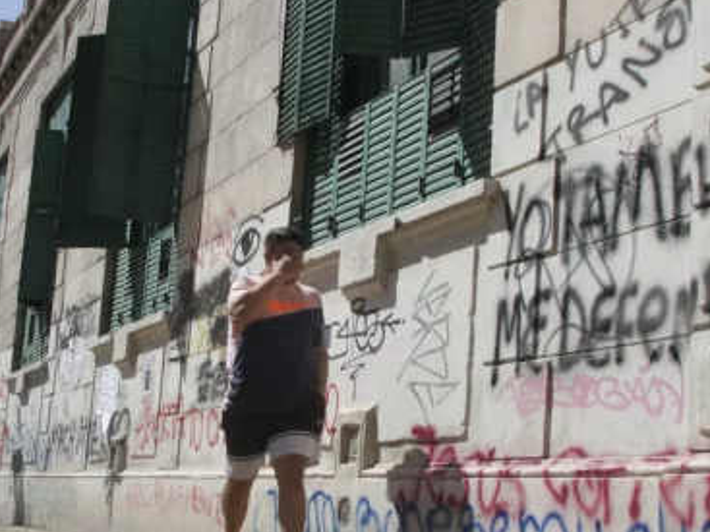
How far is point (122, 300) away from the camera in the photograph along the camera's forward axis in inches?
464

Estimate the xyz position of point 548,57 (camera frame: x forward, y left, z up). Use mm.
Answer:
(5628, -923, 998)

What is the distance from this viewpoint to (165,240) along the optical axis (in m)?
10.8

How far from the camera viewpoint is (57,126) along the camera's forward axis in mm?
16568

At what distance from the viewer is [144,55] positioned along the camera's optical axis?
11.0 metres

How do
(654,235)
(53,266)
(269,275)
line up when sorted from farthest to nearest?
(53,266)
(269,275)
(654,235)

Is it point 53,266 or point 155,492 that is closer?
point 155,492

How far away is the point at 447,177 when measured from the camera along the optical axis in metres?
6.69

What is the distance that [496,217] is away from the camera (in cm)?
578

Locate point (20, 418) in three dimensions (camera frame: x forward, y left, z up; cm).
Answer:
(1511, 444, -203)

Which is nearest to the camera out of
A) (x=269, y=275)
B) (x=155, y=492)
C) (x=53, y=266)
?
(x=269, y=275)

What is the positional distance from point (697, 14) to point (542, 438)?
190 centimetres

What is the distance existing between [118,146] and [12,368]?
21.7ft

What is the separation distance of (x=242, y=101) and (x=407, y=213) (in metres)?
3.36

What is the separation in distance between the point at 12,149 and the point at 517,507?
15.9 m

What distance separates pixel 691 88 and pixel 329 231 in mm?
3495

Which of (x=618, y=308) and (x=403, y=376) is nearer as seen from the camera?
(x=618, y=308)

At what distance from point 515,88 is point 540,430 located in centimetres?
173

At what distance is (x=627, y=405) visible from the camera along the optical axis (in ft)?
15.6

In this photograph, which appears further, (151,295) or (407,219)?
(151,295)

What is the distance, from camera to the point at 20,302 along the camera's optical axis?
1533 centimetres

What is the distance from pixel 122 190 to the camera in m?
10.6

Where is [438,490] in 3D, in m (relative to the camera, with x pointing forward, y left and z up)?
(5.70, -0.41, -1.11)
